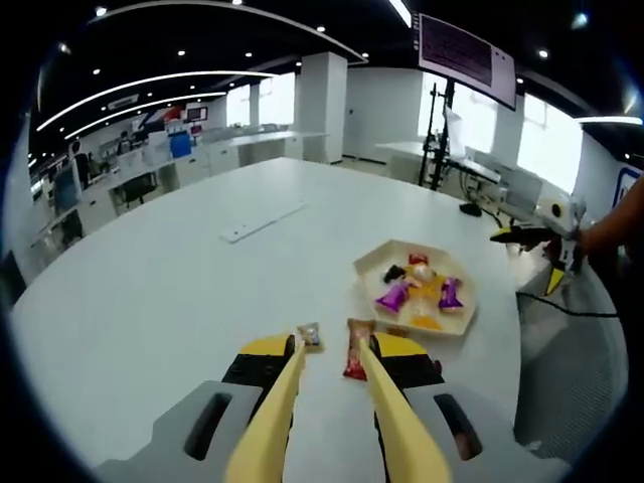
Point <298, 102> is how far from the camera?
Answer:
About 12.9 feet
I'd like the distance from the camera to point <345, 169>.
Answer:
About 3.3 feet
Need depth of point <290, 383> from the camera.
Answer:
About 0.2 feet
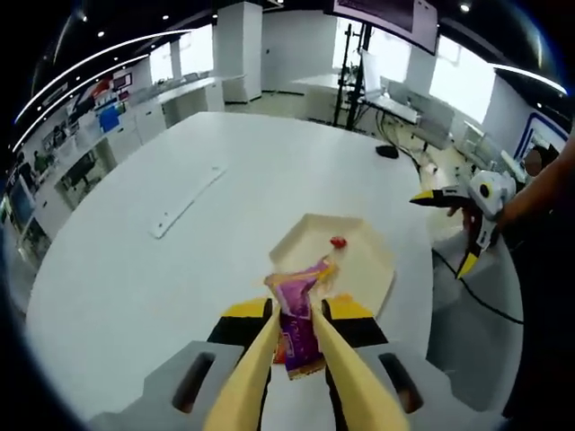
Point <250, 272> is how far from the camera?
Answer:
About 1.0 feet
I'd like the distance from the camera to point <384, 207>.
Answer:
About 1.4 feet
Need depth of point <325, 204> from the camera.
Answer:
About 1.4 feet
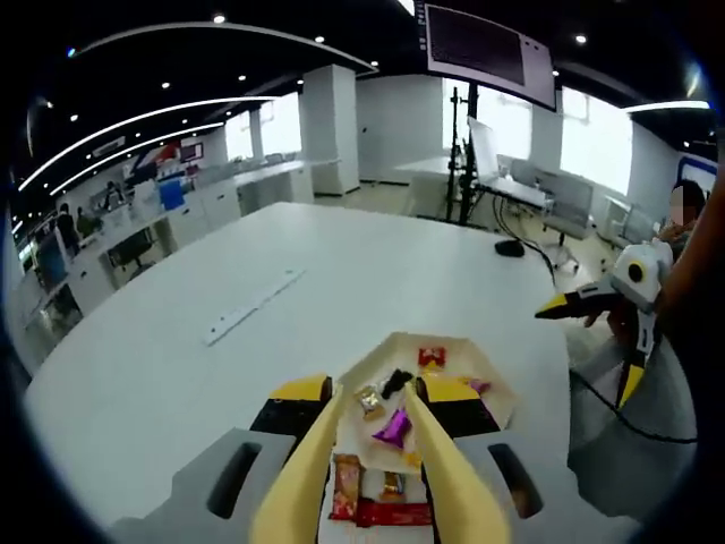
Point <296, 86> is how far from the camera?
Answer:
About 12.7 feet
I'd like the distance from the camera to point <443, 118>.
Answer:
About 11.8 feet
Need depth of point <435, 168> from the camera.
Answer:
About 7.3 feet
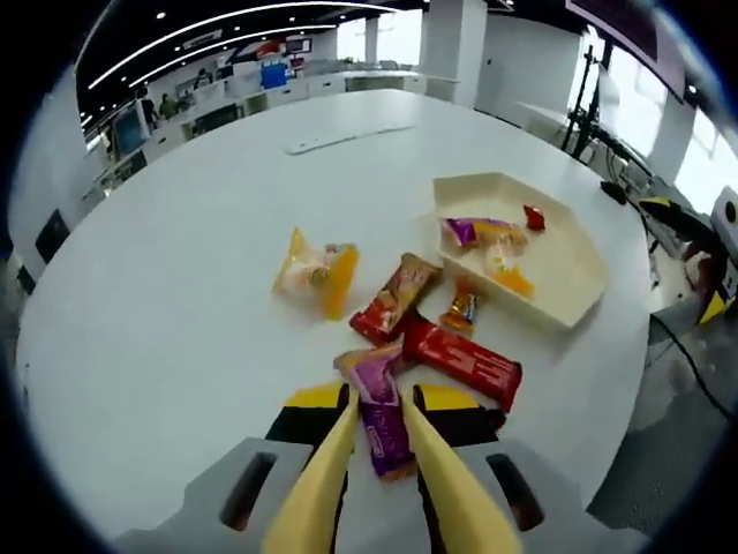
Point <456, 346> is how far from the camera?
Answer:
About 0.5 feet
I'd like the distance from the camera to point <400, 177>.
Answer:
About 1.0 feet
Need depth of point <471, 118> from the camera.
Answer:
About 2.0 feet
